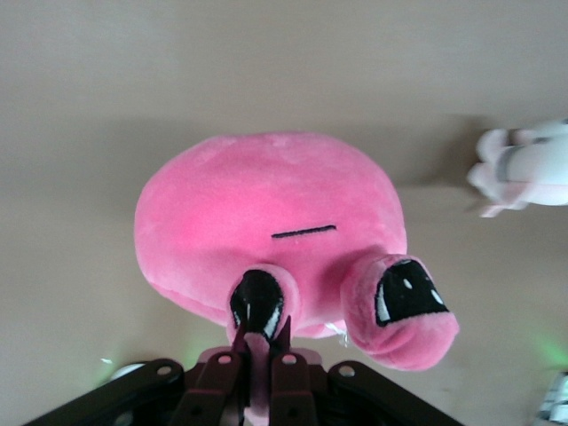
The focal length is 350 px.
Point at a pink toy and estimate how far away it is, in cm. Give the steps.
Location: (263, 228)
Edges: (136, 211), (421, 262)
Apparent size = √((421 - 136)² + (262 - 211)²) = 290 px
Real size ≈ 15.1 cm
Depth = focal length · real size / apparent size = 350 · 15.1 / 290 = 18.2 cm
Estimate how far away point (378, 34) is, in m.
0.485
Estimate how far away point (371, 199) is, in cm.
18.4
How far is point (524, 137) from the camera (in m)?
0.492
